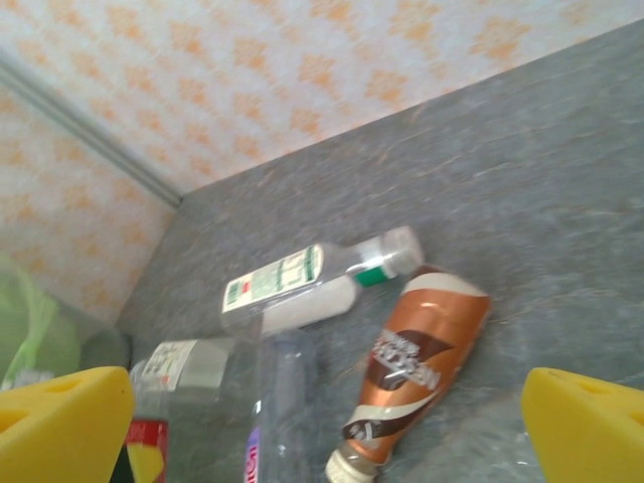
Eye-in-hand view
Going straight from the grey bench at pixel (523,181) to the green-and-white-labelled bottle at pixel (292,287) covers 225 millimetres.
Going straight from the orange-brown bottle at pixel (418,362) to the spot at (29,308) covers 475 millimetres.
Going straight from the spot at (481,460) to the spot at (526,49) covers 406 millimetres.
